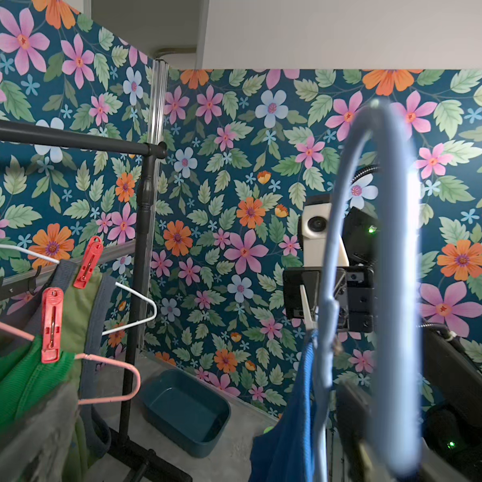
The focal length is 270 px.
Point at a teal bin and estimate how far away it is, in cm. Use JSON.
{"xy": [187, 410], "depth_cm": 82.3}
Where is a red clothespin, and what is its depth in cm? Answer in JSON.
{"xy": [53, 293], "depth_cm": 23.0}
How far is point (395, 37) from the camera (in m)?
0.594
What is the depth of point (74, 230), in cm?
71.5
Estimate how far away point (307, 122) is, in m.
0.694
